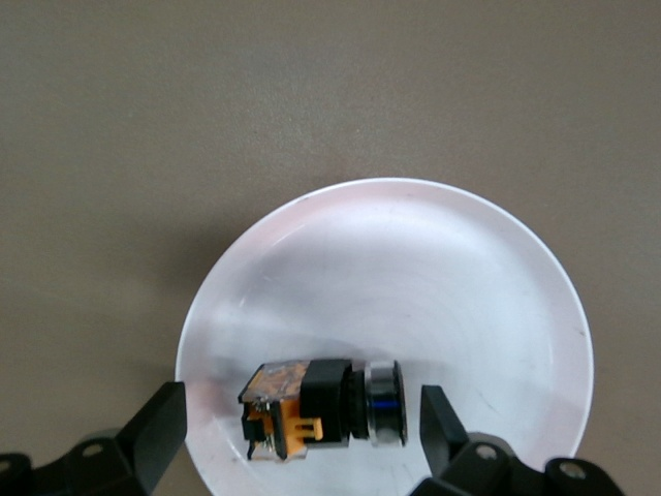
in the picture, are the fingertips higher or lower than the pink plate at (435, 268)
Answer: lower
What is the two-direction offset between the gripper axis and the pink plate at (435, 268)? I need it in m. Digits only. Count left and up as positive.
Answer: (-0.058, 0.048)
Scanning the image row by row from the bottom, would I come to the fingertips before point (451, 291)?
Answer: yes
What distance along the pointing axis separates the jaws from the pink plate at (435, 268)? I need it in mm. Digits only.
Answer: 27
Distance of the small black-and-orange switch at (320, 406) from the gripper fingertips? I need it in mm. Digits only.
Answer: 8
